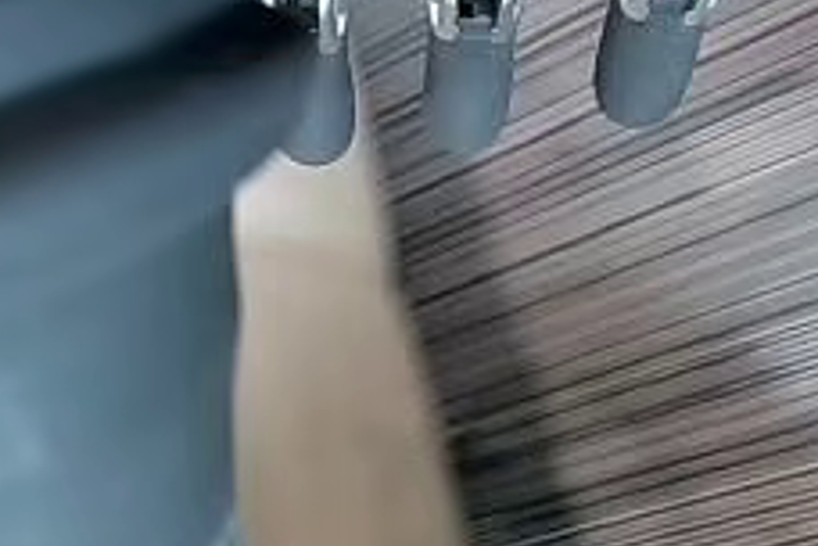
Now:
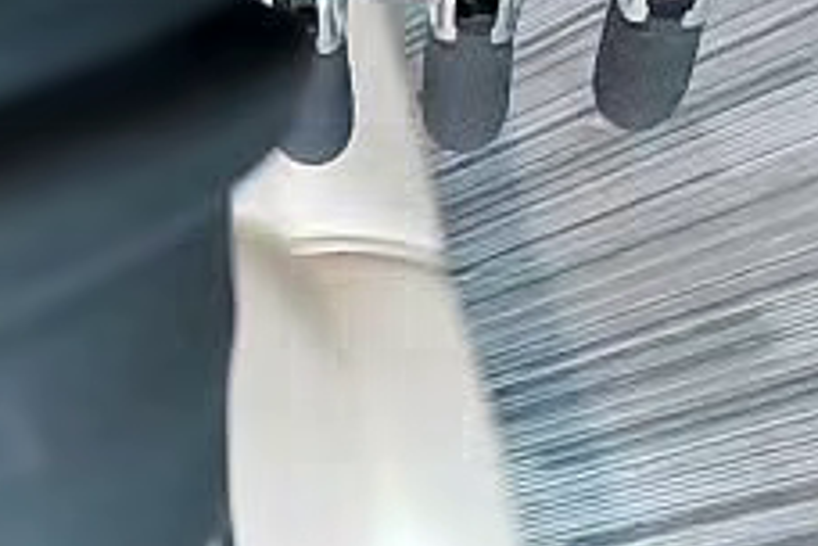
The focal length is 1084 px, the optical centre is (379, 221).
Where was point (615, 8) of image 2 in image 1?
on the gripper
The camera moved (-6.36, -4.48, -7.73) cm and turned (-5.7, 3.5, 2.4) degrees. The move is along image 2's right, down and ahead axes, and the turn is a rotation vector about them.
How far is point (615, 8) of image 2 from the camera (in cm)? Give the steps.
In image 1: it moves with the camera, so can't triangulate
Estimated depth ≈ 16.5 cm
